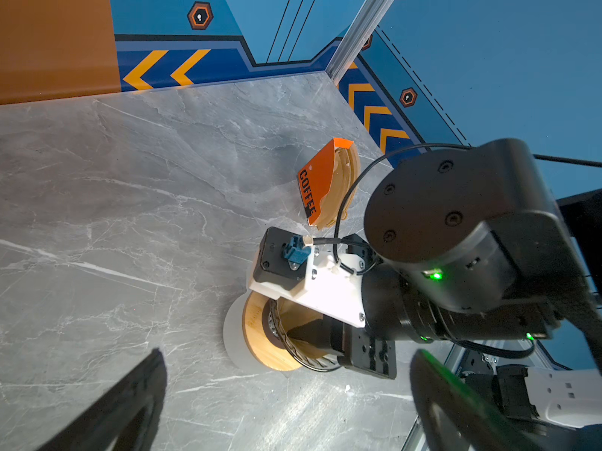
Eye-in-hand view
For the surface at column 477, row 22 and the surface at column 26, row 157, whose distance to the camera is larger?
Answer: The surface at column 477, row 22.
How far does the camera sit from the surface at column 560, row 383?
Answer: 36.6cm.
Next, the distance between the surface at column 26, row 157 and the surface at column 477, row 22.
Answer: 83.6cm.
